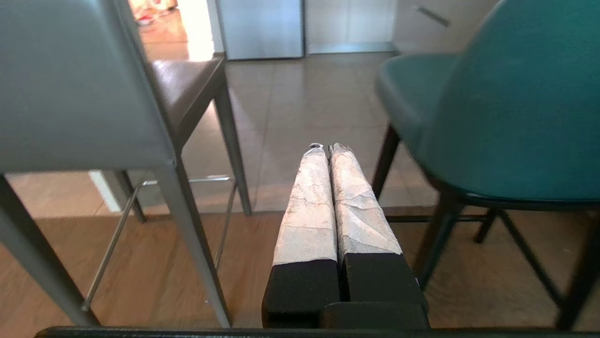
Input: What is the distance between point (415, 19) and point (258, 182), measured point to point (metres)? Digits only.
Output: 1.556
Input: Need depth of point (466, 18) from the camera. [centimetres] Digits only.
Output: 138.9
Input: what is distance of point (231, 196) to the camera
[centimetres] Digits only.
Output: 102.5
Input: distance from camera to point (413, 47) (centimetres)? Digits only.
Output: 205.9
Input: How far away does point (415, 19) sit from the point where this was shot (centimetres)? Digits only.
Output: 199.0
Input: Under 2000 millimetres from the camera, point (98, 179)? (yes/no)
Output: Yes
